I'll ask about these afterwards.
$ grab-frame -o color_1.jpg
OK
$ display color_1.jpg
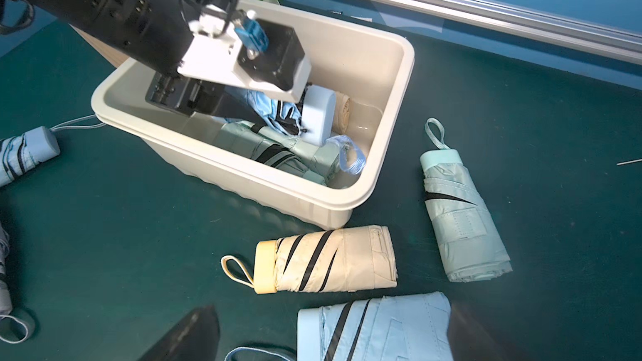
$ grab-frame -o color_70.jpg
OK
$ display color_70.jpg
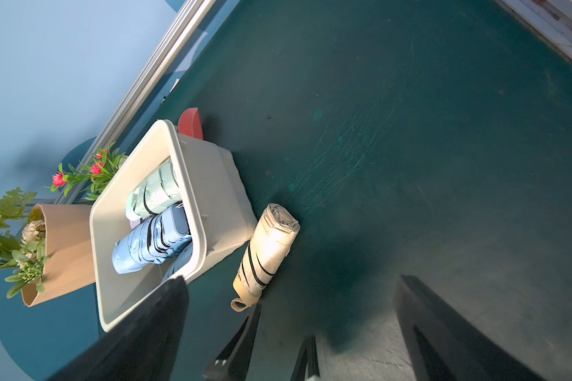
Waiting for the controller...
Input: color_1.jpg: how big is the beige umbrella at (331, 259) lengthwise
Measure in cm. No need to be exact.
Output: 20 centimeters.
